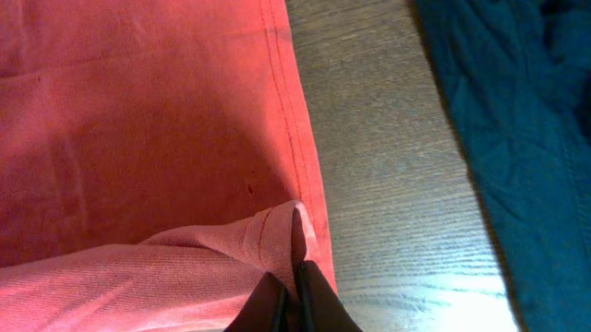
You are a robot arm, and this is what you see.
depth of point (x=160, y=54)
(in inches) Approximately 7.2 inches
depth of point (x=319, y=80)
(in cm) Approximately 17.8 centimetres
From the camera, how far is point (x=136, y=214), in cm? Approximately 19.4 centimetres
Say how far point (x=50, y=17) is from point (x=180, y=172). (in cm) Approximately 12.9 centimetres
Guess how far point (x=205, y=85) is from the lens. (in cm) Approximately 18.1 centimetres
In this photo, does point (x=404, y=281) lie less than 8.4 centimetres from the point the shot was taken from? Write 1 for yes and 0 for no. 0
